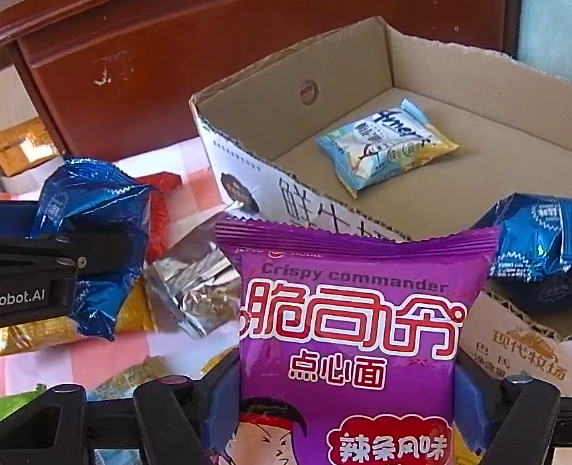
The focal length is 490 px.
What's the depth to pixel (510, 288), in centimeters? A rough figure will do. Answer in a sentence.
From the lens, pixel (510, 288) is about 19 centimeters away.
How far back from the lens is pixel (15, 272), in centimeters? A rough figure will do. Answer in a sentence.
Pixel (15, 272) is at a depth of 13 centimeters.
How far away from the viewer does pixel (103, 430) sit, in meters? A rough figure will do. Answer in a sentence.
The range from the camera to pixel (103, 430) is 0.08 meters.
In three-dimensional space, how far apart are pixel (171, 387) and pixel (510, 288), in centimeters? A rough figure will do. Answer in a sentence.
A straight line from pixel (171, 387) to pixel (510, 288) would be 15 centimeters long.
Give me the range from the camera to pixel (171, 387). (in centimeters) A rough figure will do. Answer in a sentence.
In camera coordinates, pixel (171, 387) has a depth of 10 centimeters.
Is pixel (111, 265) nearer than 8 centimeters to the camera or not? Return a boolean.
False
